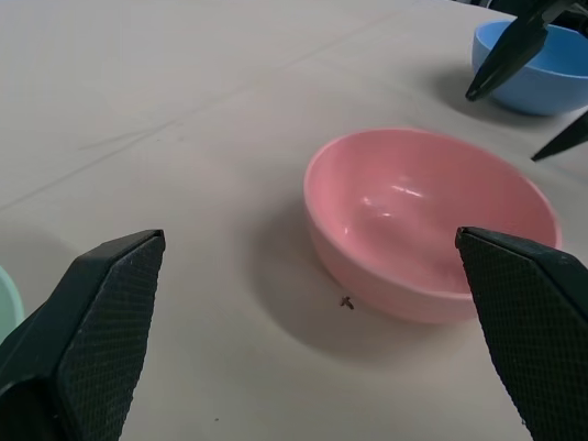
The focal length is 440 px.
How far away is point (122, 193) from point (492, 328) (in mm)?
274

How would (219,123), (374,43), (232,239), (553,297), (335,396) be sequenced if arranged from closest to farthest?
(553,297)
(335,396)
(232,239)
(219,123)
(374,43)

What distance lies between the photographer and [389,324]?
243 millimetres

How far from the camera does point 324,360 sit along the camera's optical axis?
0.225m

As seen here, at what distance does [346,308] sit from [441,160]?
122 mm

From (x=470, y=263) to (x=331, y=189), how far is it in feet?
0.589

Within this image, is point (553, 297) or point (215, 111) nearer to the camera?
point (553, 297)

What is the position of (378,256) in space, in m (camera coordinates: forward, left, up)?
(0.268, -0.051, -0.022)

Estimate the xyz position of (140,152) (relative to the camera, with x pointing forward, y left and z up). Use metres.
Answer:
(0.343, 0.124, 0.055)

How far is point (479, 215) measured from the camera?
277 millimetres

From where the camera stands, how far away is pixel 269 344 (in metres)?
0.229

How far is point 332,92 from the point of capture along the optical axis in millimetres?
440

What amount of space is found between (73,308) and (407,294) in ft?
0.540

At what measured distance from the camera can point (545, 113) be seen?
16.48 inches

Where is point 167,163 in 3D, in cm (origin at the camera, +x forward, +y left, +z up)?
(33.4, 9.9, 4.5)

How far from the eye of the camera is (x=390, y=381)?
0.719ft

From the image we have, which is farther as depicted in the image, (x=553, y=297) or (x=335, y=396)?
(x=335, y=396)

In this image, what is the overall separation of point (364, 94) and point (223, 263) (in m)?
0.263

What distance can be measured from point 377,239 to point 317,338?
0.255 ft

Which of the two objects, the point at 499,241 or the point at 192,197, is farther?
the point at 192,197

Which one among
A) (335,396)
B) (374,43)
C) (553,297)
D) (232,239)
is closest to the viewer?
(553,297)

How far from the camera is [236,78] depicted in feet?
1.464

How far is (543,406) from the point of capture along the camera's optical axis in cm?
7.4
